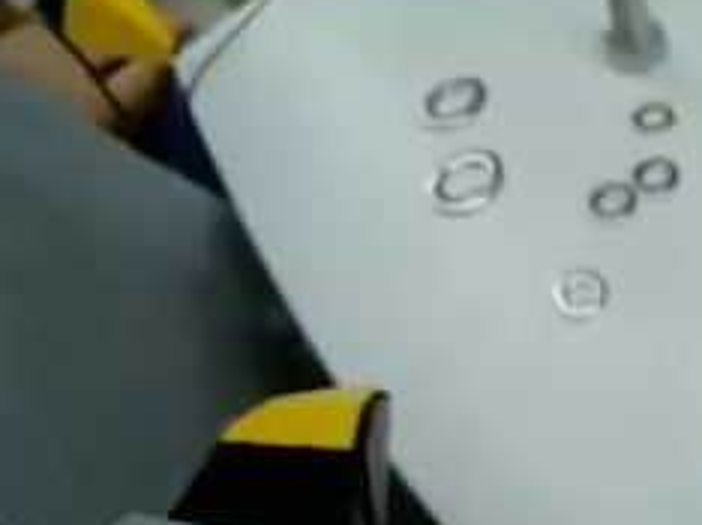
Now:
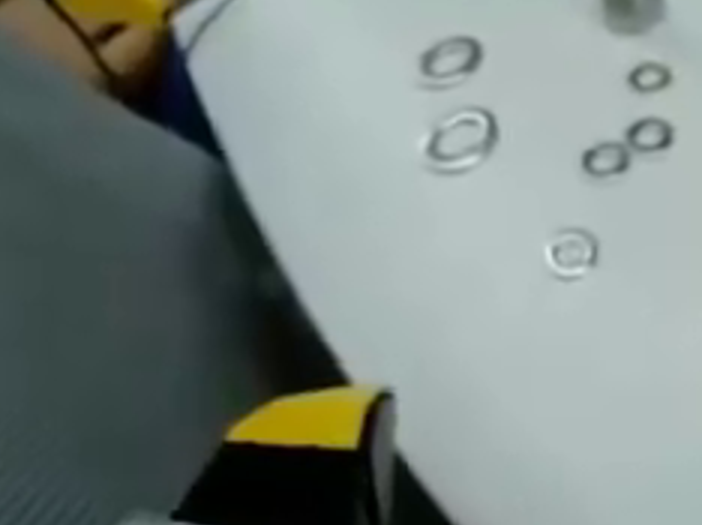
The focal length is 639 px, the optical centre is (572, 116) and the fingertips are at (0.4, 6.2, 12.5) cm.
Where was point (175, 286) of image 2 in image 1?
[179, 325]
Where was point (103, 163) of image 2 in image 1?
[106, 200]
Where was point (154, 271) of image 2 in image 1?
[158, 309]
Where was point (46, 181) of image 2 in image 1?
[50, 219]
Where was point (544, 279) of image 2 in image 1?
[553, 318]
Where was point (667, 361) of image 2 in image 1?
[675, 396]
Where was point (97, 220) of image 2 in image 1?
[102, 259]
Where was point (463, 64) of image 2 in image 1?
[467, 105]
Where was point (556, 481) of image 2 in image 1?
[564, 511]
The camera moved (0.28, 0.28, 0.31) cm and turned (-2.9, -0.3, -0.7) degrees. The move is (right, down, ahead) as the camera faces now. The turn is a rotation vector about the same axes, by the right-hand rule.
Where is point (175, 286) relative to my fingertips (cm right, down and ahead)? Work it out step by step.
Same point in image 1: (179, 325)
Lens distortion: too large to triangulate
Depth by eye ≈ 24.0 cm
Right of the camera ≈ -17.9 cm
Down from the camera ≈ 7.7 cm
From the fingertips = (right, down, depth) - fingertips = (-17.9, 7.7, 24.0) - (0.4, 6.2, 12.5) = (-18.3, 1.5, 11.5) cm
Between the fingers? no
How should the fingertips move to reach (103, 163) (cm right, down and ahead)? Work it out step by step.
Same point in image 1: (106, 200)
Lens distortion: too large to triangulate
Depth by eye ≈ 24.2 cm
Right of the camera ≈ -22.2 cm
Down from the camera ≈ 2.2 cm
From the fingertips = (right, down, depth) - fingertips = (-22.2, 2.2, 24.2) - (0.4, 6.2, 12.5) = (-22.6, -4.0, 11.7) cm
Between the fingers? no
